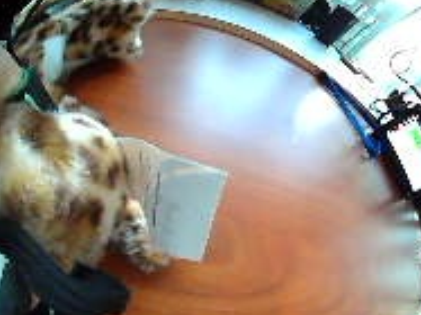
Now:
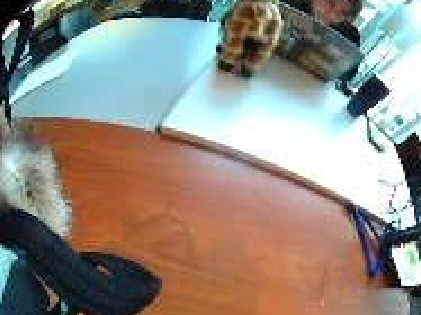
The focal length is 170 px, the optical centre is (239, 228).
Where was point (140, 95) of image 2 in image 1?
out of view
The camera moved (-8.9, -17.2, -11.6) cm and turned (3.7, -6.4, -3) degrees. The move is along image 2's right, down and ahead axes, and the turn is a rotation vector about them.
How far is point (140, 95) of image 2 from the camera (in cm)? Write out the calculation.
Same point in image 1: out of view, so can't triangulate
Depth by eye ≈ 24.2 cm
